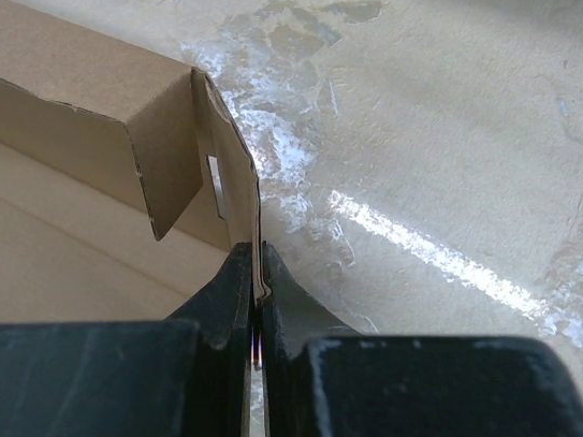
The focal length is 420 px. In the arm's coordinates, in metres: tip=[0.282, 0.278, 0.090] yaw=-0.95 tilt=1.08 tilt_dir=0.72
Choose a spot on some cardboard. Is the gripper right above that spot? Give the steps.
Cardboard: pixel (73, 139)
Going straight down, the gripper lands at: (282, 263)
Error right in the picture ≈ -0.083 m
Error up in the picture ≈ 0.051 m
Picture right, in the arm's axes = (cos(yaw), sin(yaw)) = (cos(-0.95), sin(-0.95)) = (0.582, -0.813)
Picture up, in the arm's axes = (-sin(yaw), cos(yaw)) = (0.813, 0.582)
Move = error right × picture right + error up × picture up = -0.083 × (0.582, -0.813) + 0.051 × (0.813, 0.582) = (-0.007, 0.097) m
Target = tip + move = (0.282, 0.278) + (-0.007, 0.097) = (0.275, 0.375) m
Distance to move = √((-0.007)² + 0.097²) = 0.097 m
Lined up (within 0.02 m)? 0.097 ≥ 0.02, so no
